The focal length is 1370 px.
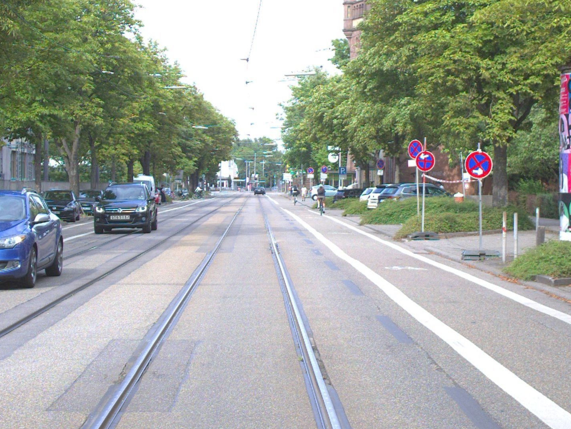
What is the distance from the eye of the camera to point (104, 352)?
12391 mm

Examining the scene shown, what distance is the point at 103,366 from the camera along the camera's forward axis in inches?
452

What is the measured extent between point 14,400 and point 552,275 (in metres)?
14.2

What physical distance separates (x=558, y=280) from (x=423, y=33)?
22699 mm

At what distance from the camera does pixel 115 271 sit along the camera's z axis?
957 inches

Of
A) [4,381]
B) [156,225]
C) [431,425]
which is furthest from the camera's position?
[156,225]

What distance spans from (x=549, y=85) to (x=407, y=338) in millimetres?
31437

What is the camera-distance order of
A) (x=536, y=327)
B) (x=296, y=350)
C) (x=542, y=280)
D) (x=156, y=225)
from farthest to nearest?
(x=156, y=225), (x=542, y=280), (x=536, y=327), (x=296, y=350)

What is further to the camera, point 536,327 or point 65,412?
point 536,327

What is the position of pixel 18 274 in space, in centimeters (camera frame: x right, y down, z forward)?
(-394, 88, 2013)

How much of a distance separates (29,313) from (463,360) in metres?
5.99

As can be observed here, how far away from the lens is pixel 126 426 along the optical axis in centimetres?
845

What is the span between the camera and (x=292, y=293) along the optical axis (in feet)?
63.9

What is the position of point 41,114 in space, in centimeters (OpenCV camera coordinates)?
(-963, -392, 5369)

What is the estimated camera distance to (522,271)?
78.8 ft

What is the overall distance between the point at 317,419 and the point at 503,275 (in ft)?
54.0

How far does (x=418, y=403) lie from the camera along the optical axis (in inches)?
385

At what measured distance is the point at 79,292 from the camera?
19508 millimetres

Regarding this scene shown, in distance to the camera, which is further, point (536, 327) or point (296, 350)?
point (536, 327)

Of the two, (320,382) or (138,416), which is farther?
(320,382)

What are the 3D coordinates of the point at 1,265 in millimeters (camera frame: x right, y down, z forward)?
(-4202, 752, 20144)

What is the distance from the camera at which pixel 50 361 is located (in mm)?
11615

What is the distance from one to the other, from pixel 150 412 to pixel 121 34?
5684cm
